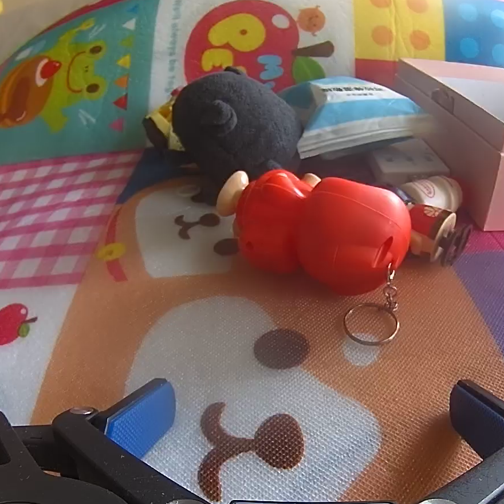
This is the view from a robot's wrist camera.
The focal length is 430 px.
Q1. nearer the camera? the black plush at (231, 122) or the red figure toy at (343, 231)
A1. The red figure toy

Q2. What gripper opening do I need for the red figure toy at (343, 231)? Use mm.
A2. 39mm

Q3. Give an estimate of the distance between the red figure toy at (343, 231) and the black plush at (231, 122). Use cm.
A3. 10.1cm

